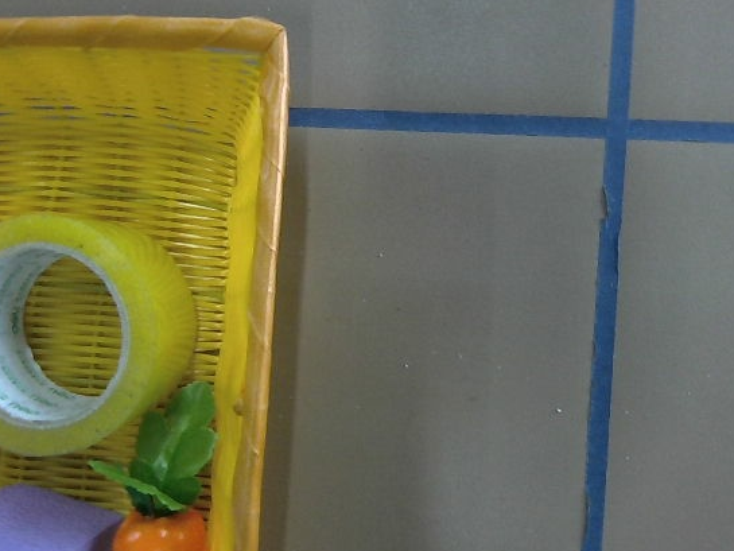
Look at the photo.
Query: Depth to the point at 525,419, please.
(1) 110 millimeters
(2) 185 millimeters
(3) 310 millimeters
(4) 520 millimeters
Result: (3)
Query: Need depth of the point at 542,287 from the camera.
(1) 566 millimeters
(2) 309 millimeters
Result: (2)
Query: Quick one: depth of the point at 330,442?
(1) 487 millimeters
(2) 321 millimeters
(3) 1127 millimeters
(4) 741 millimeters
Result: (2)
